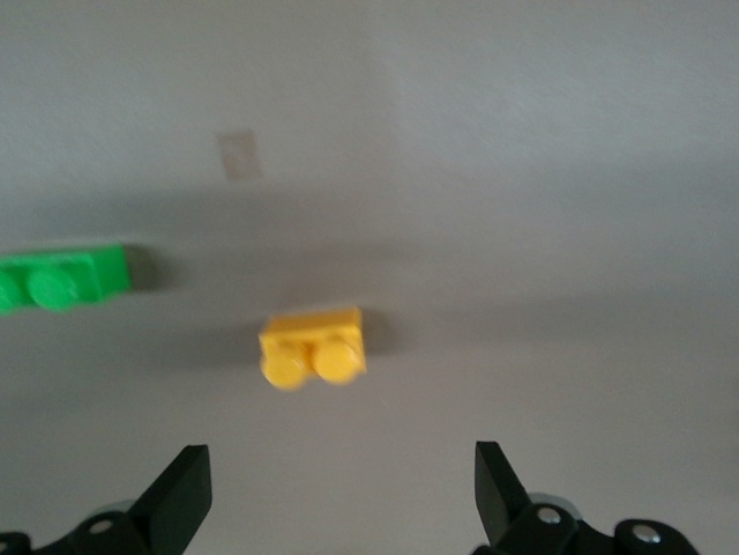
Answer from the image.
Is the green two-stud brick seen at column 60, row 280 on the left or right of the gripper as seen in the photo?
left
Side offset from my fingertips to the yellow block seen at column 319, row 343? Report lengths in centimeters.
2.4 centimeters left
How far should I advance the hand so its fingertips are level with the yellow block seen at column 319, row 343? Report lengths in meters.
about 0.120 meters
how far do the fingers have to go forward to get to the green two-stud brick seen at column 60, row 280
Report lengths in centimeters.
about 9.0 centimeters
